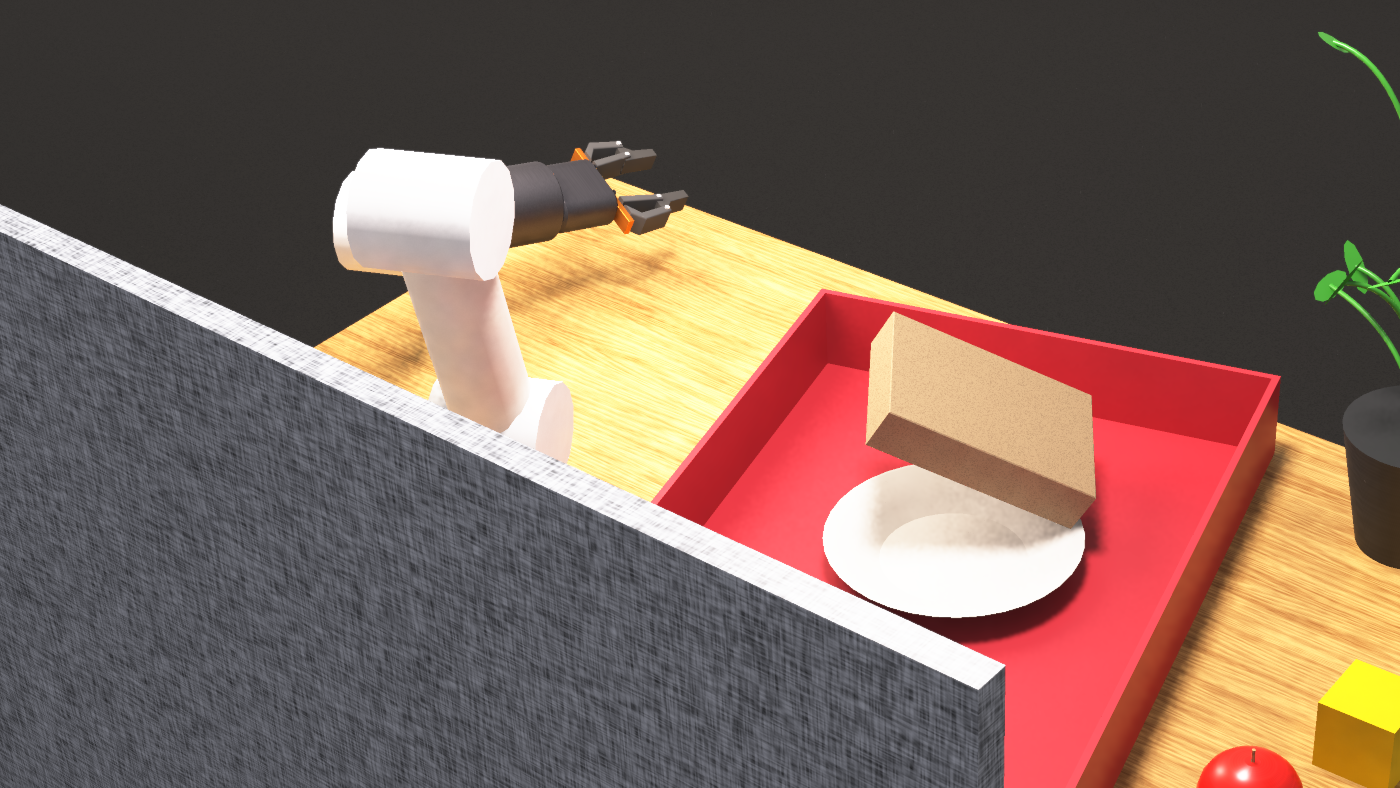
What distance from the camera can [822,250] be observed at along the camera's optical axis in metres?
3.794

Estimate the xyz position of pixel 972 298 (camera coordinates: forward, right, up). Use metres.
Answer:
(3.657, 0.392, 0.137)

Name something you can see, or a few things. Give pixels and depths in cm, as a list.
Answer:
- plate (945, 546): 199.1 cm

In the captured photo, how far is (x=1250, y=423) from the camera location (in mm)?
1988

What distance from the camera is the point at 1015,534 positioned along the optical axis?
6.557 ft

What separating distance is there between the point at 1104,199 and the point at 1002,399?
6.417ft

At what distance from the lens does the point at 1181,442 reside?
209.7 cm

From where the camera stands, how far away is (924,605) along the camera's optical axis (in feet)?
6.306

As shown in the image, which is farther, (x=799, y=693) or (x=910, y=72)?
(x=910, y=72)

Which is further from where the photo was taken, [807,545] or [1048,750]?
[807,545]

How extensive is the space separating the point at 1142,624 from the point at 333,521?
764 mm

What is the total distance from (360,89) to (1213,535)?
8.790 feet

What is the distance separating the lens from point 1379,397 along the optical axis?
195.6cm

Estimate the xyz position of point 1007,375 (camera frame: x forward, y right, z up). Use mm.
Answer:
(2003, 242, 15)

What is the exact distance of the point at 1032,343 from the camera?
2.122m

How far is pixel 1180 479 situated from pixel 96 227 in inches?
93.13

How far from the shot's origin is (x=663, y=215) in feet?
7.563
